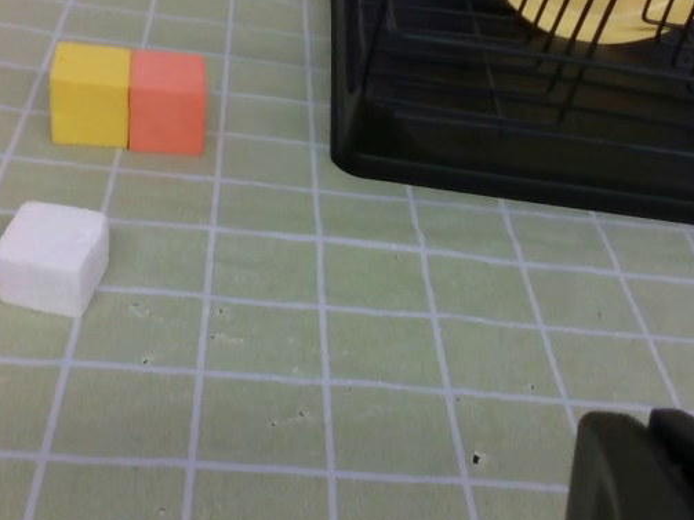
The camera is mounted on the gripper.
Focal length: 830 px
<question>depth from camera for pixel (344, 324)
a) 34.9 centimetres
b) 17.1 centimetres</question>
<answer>a</answer>
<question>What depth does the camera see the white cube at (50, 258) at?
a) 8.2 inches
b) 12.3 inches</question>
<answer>b</answer>
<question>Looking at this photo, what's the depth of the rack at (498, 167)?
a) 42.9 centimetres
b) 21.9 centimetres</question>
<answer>a</answer>
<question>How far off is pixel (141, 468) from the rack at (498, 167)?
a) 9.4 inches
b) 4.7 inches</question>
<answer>a</answer>
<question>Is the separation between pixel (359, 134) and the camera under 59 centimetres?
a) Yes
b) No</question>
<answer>a</answer>
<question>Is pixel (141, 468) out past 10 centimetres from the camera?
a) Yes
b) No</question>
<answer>a</answer>
